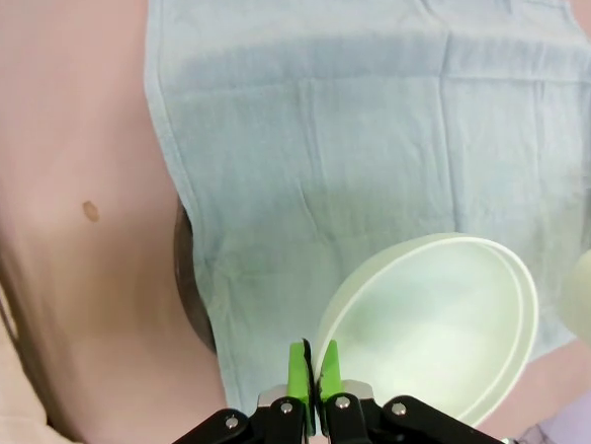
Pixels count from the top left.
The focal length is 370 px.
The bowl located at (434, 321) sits 0.171 m from the camera.
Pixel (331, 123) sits 0.241 m from the camera.
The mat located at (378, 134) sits 0.252 m from the camera.
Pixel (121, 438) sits 0.263 m from the camera.
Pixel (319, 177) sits 0.244 m from the camera.
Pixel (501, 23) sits 0.254 m from the camera.
